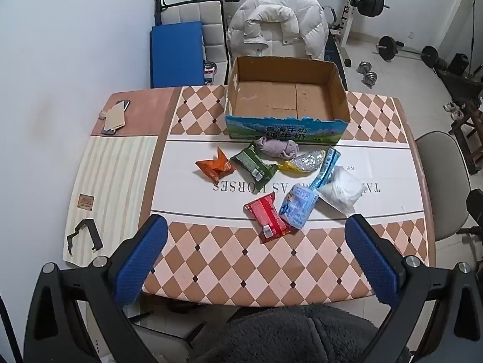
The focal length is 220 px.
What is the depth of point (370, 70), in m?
1.75
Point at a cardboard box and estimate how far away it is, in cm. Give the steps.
Location: (276, 98)
Edge pixels: (227, 96), (347, 102)
Size in pixels = √((347 − 227)² + (102 − 96)²) = 120 px
Real size ≈ 34.2 cm
Depth = focal length × real size ÷ size in pixels = 220 × 34.2 ÷ 120 = 62.7 cm
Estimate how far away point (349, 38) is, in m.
2.01
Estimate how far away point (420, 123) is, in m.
1.50
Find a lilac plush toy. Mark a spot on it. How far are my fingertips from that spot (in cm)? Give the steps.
Where the fingertips would meet: pixel (254, 205), depth ≈ 13.1 cm
Lilac plush toy: pixel (276, 149), depth ≈ 55.4 cm
Ahead = object depth − fingertip depth = 55.4 − 13.1 = 42.3 cm
Right of the fingertips ≈ 5.7 cm
Down from the fingertips ≈ -3.6 cm
Distance = √(ahead² + right² + down²) = √(42.3² + 5.7² + (-3.6)²) = 42.8 cm
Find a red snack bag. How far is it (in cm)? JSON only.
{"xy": [274, 228], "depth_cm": 45.9}
